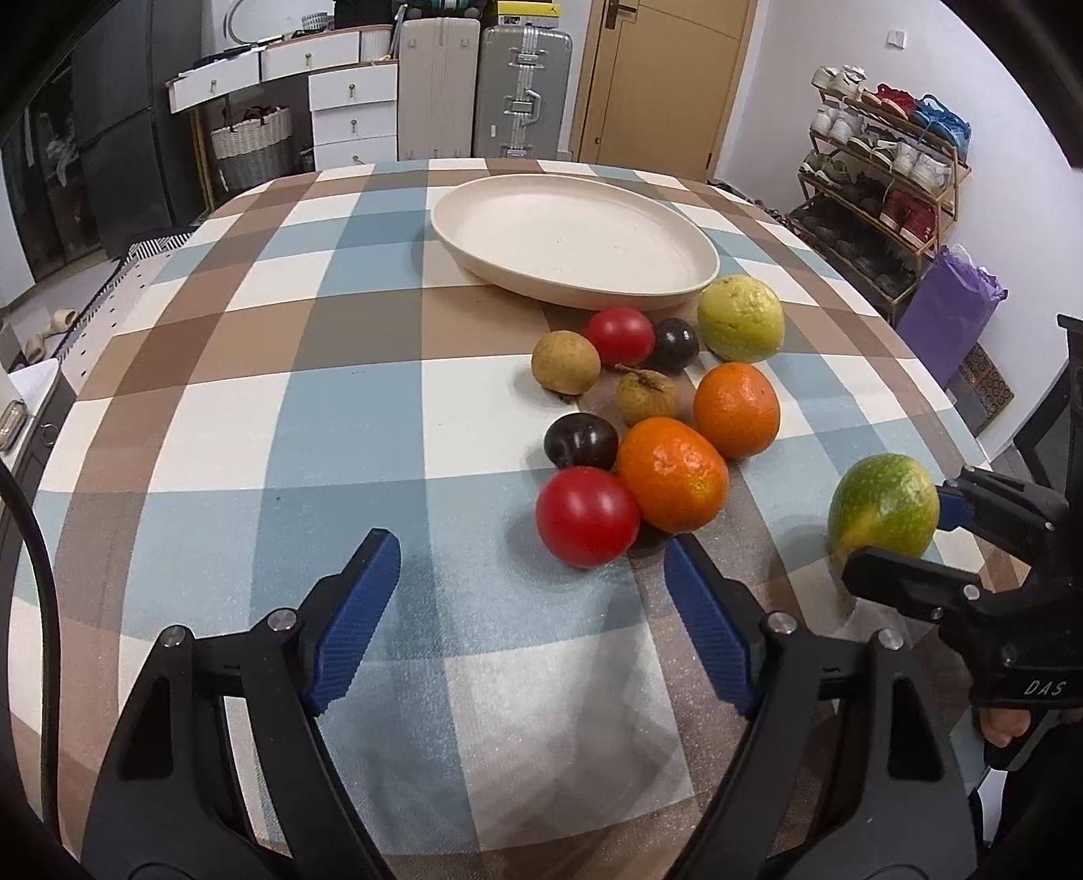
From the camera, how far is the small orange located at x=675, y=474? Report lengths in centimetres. 14.6 cm
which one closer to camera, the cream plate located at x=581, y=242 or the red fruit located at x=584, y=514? the red fruit
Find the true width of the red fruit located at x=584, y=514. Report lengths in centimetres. 3.6 cm
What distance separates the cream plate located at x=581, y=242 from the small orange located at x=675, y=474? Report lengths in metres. 0.251 m
